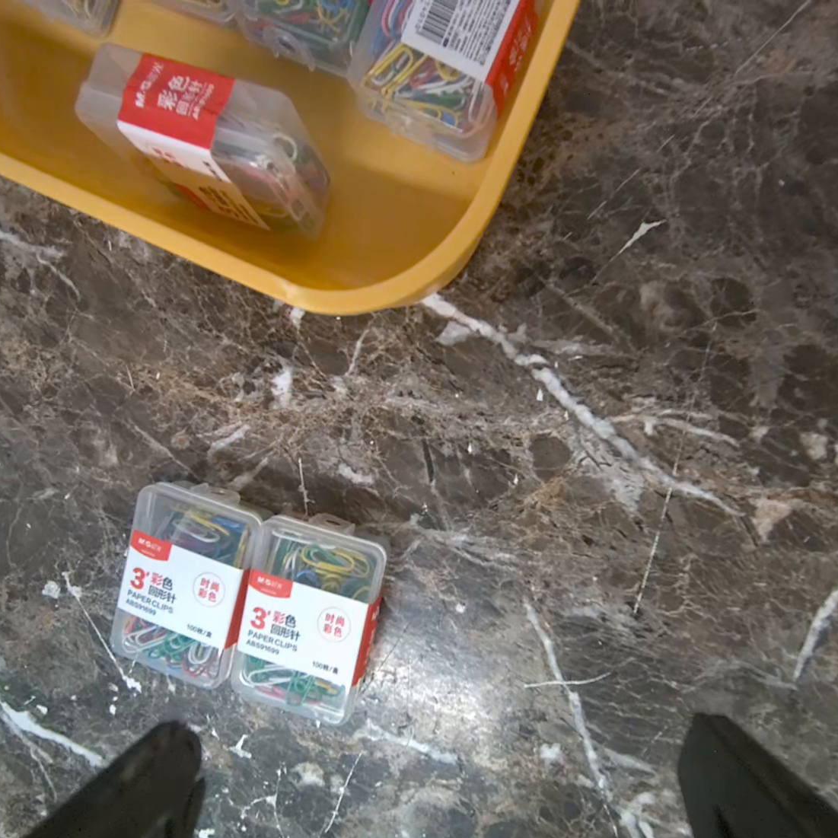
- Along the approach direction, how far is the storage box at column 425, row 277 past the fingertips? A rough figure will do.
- approx. 8 centimeters
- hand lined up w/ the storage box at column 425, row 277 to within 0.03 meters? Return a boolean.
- false
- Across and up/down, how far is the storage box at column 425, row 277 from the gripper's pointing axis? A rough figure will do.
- 1 centimeter to the left, 7 centimeters up
